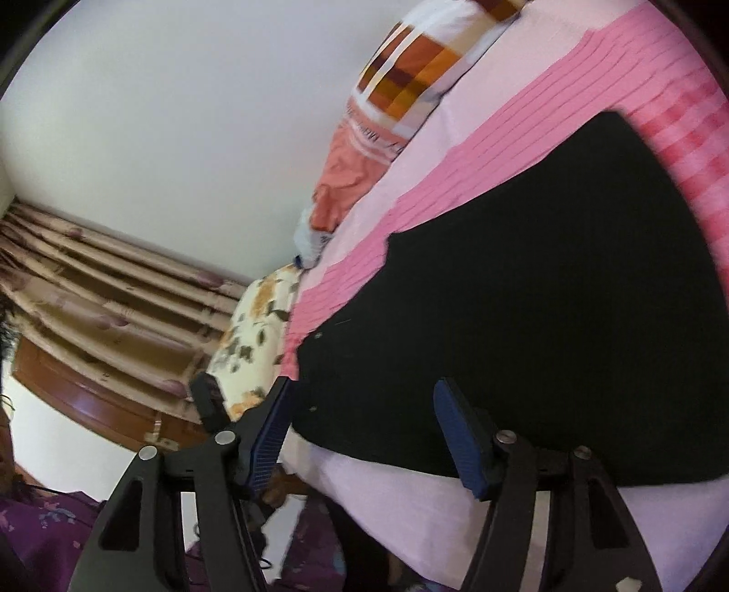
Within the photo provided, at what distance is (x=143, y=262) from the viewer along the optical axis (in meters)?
1.061

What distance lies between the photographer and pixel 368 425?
237 millimetres

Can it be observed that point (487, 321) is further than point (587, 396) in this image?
Yes

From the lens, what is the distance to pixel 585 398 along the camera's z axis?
0.287 ft

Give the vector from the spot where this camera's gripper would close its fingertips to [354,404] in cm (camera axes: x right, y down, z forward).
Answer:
(-0.9, 5.8, 13.8)

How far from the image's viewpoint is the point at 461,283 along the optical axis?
0.592 ft

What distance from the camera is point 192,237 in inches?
39.78

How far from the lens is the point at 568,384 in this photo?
3.81 inches

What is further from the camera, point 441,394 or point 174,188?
point 174,188

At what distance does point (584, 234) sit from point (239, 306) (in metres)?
1.108

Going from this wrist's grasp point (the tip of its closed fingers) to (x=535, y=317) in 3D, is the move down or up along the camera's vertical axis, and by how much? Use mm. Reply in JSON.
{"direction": "up", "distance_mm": 32}

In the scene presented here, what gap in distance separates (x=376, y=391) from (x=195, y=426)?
1274mm

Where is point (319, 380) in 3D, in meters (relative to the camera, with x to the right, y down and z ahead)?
(-0.058, 0.097, 0.366)

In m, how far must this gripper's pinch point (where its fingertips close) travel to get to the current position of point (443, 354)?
0.075

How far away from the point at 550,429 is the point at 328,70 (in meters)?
0.678

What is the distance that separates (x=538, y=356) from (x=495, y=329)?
1.33 inches

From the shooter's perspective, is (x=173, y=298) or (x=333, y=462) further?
(x=173, y=298)

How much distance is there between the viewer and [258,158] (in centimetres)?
67.9

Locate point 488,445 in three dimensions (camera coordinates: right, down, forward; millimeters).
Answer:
(38, 41, 71)

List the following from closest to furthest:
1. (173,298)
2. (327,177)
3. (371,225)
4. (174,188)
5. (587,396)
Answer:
(587,396)
(371,225)
(327,177)
(174,188)
(173,298)

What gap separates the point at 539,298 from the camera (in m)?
0.120

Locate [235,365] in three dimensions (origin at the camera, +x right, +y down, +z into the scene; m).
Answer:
(-0.414, 0.185, 0.839)

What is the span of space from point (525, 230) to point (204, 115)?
0.803 metres

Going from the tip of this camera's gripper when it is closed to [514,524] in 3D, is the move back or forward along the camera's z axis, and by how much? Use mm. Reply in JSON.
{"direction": "back", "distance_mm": 88}

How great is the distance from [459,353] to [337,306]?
329 mm

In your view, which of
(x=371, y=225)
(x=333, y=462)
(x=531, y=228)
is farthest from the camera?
(x=371, y=225)

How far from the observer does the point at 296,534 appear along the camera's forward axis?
33.2 cm
